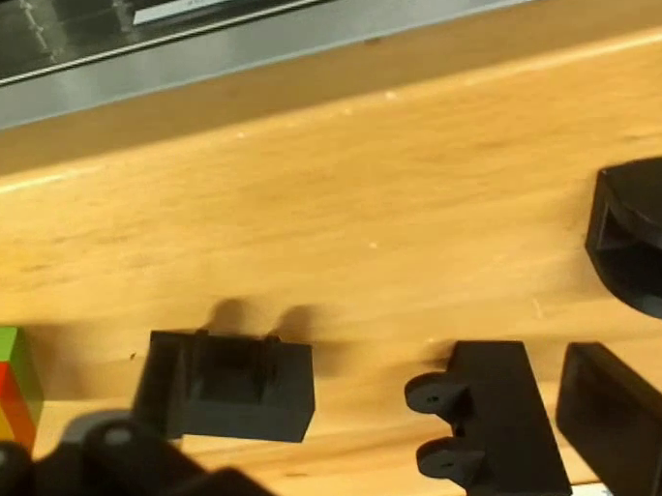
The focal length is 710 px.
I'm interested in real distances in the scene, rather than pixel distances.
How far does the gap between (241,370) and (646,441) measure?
0.655 ft

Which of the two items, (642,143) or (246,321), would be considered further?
(246,321)

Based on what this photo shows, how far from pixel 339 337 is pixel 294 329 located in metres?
0.022

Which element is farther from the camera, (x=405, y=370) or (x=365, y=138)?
(x=405, y=370)

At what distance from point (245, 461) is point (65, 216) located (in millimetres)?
211

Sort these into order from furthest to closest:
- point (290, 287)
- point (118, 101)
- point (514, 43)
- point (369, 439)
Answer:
point (369, 439) > point (290, 287) > point (118, 101) > point (514, 43)

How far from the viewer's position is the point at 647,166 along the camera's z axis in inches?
10.62

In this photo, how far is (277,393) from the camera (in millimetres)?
306

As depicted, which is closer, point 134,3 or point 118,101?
point 118,101

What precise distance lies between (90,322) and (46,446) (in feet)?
0.398

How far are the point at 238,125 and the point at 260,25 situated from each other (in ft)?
0.212

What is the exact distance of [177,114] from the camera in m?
0.262

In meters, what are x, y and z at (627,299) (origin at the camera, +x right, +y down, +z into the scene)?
(0.109, 0.019, 0.281)

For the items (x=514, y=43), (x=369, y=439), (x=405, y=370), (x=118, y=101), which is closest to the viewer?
(x=514, y=43)

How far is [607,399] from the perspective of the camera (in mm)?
148

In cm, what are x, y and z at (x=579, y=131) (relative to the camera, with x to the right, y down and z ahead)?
(8.5, -4.0, 26.2)

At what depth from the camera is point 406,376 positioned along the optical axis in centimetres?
36.1

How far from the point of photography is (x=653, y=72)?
247 mm

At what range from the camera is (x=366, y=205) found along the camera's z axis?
10.94 inches

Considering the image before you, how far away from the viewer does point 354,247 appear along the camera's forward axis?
11.56 inches

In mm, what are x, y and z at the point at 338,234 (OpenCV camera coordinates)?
(2, -5, 288)

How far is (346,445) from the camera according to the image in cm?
40.7

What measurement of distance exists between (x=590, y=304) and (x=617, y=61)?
0.406ft
